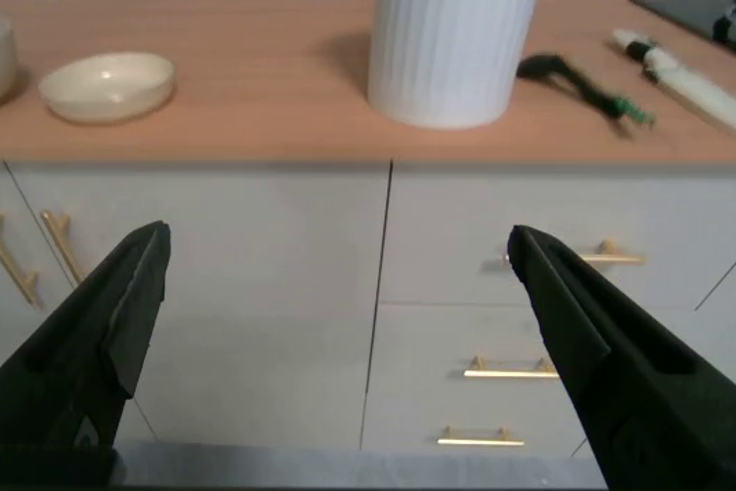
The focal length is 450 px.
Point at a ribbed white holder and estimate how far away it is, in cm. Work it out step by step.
Position in the image: (447, 56)
Endpoints: (370, 64), (518, 64)
Apparent size = 518 - 370 = 148 px
Actual size ≈ 12.9 cm
Distance = focal length · actual size / apparent size = 450 · 12.9 / 148 = 39.2 cm
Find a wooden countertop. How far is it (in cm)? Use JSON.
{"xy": [270, 132], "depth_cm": 41.5}
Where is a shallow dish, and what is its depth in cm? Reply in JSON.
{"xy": [107, 83], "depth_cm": 49.9}
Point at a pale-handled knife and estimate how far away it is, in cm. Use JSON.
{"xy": [685, 83], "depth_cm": 45.3}
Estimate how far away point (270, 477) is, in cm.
89.9
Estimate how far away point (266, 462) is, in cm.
91.7
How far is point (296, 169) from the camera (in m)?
0.426
